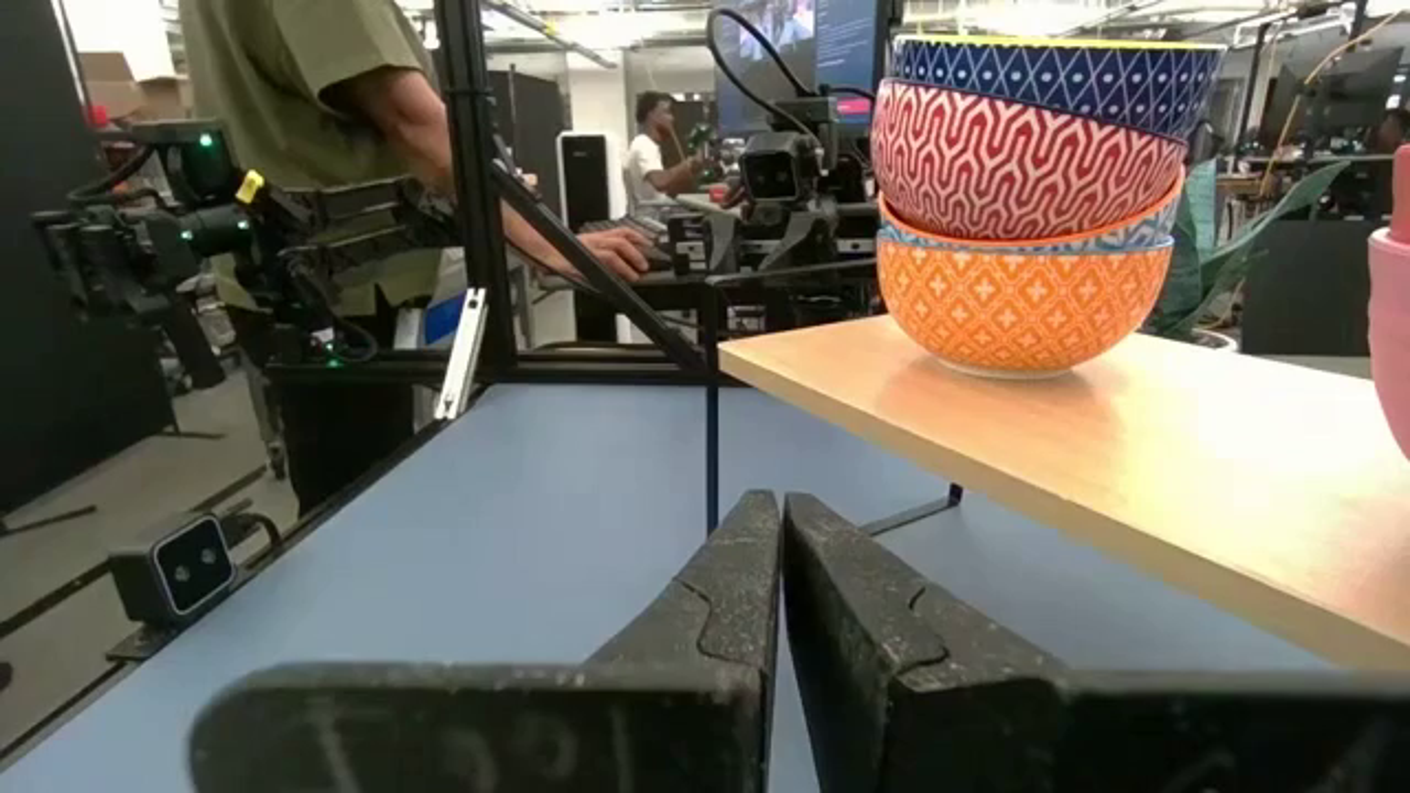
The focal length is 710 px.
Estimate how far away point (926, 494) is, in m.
0.55
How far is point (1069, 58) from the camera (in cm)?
23.5
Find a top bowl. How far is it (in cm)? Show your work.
Location: (1133, 84)
Opposite edges: (893, 69), (1207, 93)
Apparent span = √((1207 - 893)² + (93 - 69)²) = 315 px
Actual span ≈ 10.9 cm
Depth = focal length · actual span / apparent span = 710 · 10.9 / 315 = 24.6 cm
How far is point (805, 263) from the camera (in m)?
0.56
